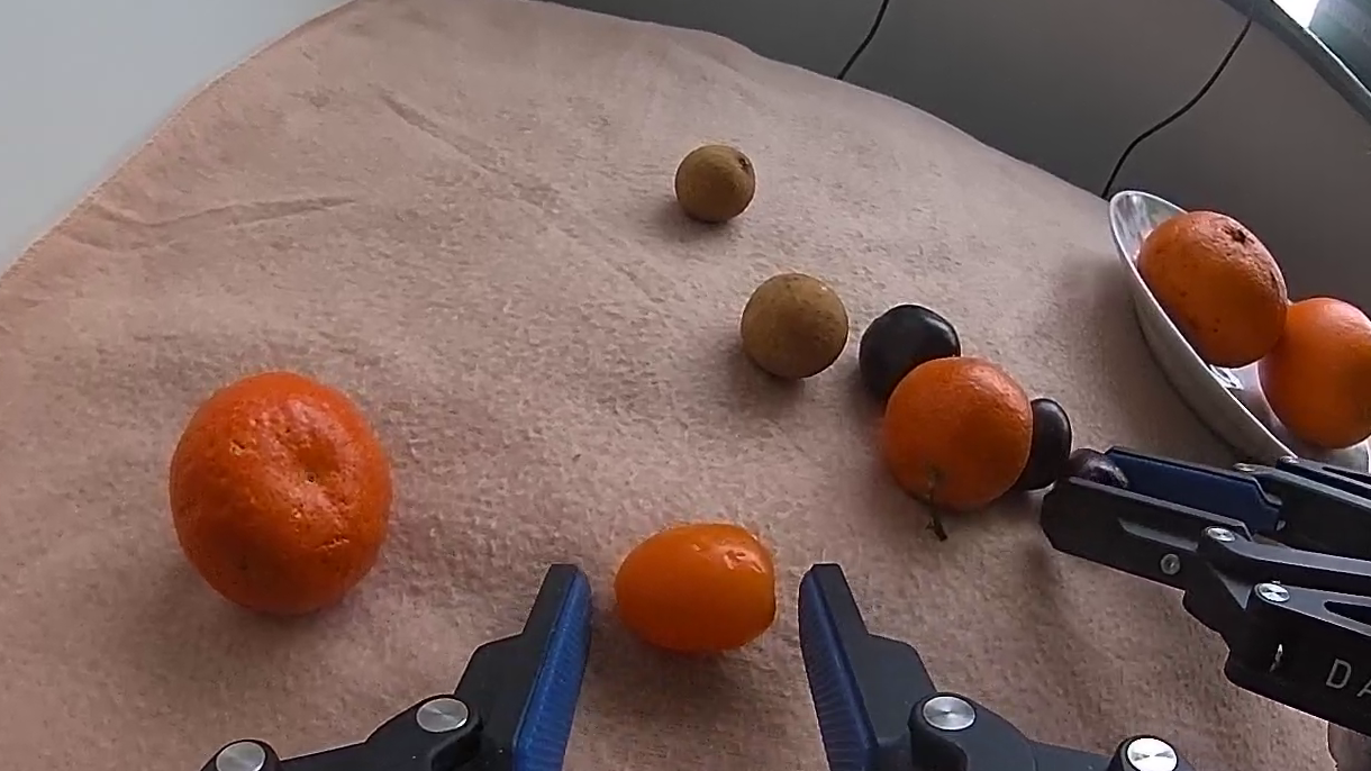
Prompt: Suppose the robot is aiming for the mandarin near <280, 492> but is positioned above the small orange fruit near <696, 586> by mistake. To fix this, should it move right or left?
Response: left

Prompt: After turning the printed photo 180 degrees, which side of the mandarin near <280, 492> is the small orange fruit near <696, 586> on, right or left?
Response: left

